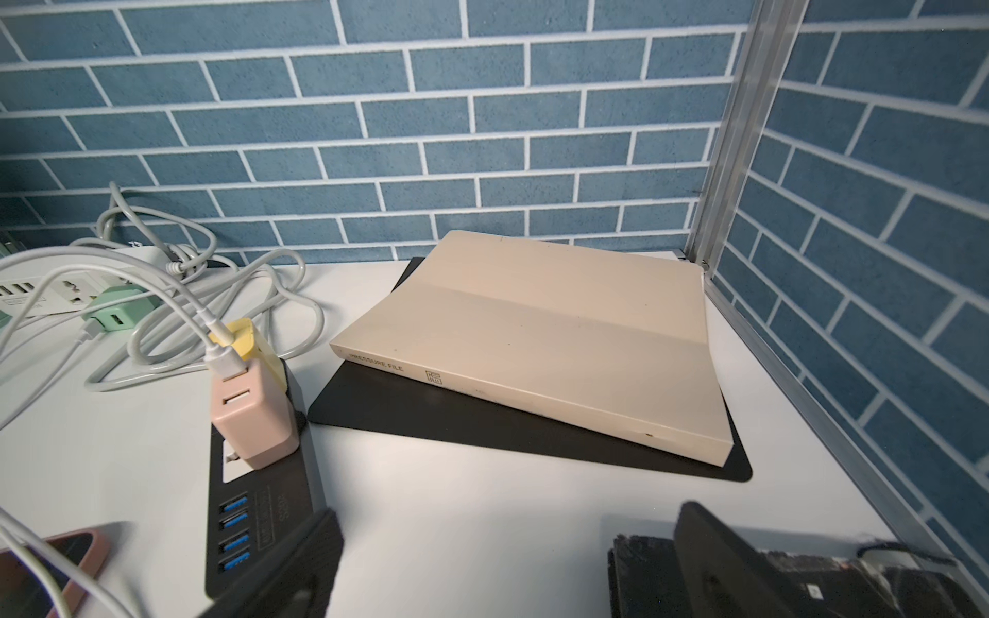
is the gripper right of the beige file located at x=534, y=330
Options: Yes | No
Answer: No
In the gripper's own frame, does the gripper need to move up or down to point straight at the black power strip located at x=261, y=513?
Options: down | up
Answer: down
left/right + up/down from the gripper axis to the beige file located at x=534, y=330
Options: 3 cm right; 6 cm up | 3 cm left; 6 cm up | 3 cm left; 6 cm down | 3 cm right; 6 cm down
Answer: 3 cm right; 6 cm down
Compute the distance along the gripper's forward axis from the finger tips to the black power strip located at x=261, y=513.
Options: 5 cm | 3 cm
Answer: 5 cm
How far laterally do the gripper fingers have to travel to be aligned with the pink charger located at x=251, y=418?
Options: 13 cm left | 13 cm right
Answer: 13 cm left
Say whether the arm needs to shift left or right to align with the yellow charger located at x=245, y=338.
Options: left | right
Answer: left
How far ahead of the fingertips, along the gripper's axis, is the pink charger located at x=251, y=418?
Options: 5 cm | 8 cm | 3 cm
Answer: 8 cm
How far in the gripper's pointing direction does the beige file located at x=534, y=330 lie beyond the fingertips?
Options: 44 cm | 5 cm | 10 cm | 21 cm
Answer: 21 cm
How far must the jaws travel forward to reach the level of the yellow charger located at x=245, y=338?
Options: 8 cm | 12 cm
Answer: 12 cm
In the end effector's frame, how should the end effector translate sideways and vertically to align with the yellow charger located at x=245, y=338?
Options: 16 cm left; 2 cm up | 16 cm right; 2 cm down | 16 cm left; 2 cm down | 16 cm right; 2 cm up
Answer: 16 cm left; 2 cm down
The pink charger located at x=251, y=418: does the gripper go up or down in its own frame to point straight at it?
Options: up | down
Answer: down
